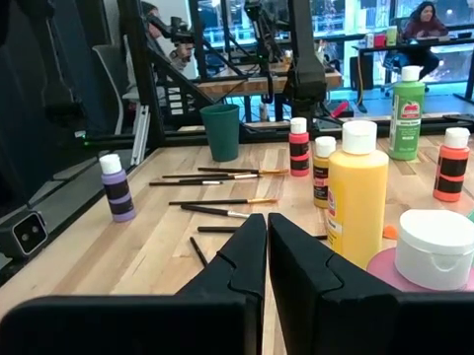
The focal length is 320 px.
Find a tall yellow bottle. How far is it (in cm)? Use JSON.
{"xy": [357, 163], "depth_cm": 25.9}
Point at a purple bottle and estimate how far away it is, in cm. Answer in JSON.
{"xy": [115, 176], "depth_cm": 45.7}
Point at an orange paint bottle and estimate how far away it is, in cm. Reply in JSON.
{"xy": [454, 149], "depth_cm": 42.0}
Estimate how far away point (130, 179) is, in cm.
63.3
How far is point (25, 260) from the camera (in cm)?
40.6
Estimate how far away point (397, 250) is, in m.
0.13
